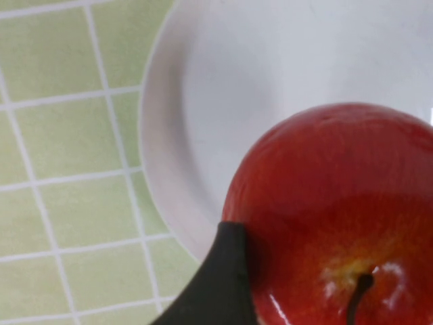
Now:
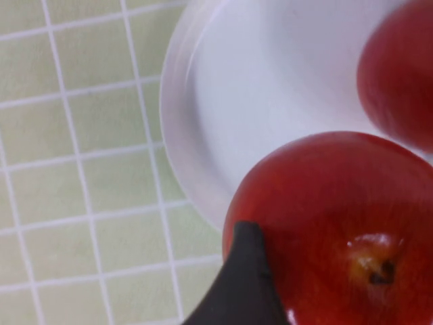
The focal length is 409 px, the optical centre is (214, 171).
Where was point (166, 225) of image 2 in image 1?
[146, 261]
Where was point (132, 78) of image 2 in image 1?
[100, 87]
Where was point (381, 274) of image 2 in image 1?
moved
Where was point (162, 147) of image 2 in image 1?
[141, 173]
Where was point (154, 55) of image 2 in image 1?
[128, 58]
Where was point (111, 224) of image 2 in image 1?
[80, 261]
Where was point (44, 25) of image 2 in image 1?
out of view
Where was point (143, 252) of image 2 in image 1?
[120, 291]
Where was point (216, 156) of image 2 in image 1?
[207, 185]
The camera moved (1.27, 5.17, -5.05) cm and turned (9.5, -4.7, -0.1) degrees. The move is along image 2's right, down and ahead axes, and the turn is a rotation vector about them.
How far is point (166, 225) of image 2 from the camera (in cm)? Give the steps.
Match in image 1: (146, 261)
Lens distortion: small
With the camera's turn undone = (146, 261) rotated by (-9.5, 4.7, 0.1) degrees = (177, 334)
Shift in y = 334 − 225 = 109 px
Pixels from centre = 334 − 171 = 163 px
Depth = (focal length × move down − pixels from centre × move ahead) ÷ shift = (409 × 5.17 − 163 × (-5.05)) ÷ 109 = (2114.53 − (-823.15)) ÷ 109 = 2937.68 ÷ 109 = 27.0 cm
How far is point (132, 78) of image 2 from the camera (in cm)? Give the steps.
Match in image 1: (100, 87)
Lens distortion: small
With the camera's turn undone = (100, 87) rotated by (-9.5, 4.7, 0.1) degrees = (137, 157)
Shift in y = 157 − 78 = 79 px
Pixels from centre = 157 − 171 = -14 px
Depth = (focal length × move down − pixels from centre × move ahead) ÷ shift = (409 × 5.17 − (-14) × (-5.05)) ÷ 79 = (2114.53 − 70.7) ÷ 79 = 2043.83 ÷ 79 = 25.9 cm
